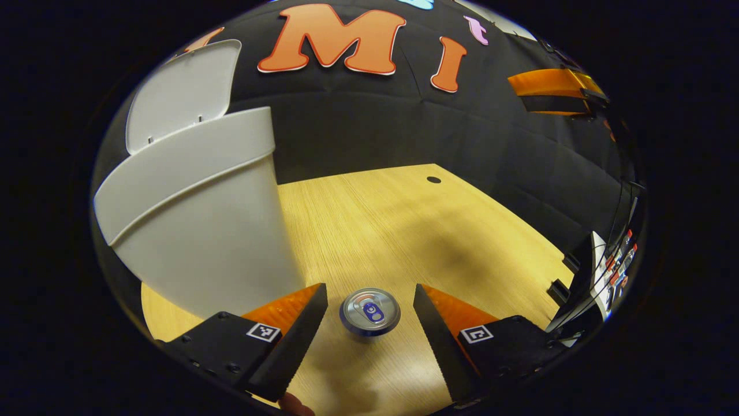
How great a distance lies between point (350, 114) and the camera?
483 mm

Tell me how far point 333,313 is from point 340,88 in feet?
1.956

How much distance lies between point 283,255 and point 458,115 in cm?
83.4

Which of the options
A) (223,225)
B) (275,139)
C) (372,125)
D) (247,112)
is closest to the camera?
(247,112)

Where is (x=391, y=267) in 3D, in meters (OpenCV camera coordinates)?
(0.043, 0.118, 0.345)

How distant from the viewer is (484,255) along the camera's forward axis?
0.368 meters

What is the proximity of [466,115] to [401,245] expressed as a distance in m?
0.706

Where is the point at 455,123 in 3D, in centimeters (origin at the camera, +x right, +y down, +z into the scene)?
(37.3, -44.7, 65.2)

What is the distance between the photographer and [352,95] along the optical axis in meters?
0.431

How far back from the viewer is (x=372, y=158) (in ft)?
2.155

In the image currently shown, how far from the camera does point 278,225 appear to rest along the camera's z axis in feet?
0.624

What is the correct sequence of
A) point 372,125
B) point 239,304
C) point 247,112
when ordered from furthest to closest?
point 372,125, point 239,304, point 247,112

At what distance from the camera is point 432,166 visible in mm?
804

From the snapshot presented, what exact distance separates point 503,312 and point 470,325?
0.301 m

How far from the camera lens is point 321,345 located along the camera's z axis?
0.207 m

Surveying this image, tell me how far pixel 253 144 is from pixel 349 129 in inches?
18.73

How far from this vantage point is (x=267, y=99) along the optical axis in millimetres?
332

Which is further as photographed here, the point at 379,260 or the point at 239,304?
the point at 379,260

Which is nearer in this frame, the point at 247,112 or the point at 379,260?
the point at 247,112

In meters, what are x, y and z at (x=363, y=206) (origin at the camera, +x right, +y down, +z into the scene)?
(-0.016, -0.024, 0.512)

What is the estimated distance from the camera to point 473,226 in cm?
45.5

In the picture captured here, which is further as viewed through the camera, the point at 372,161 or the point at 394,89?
the point at 372,161

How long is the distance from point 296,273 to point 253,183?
7.00 inches
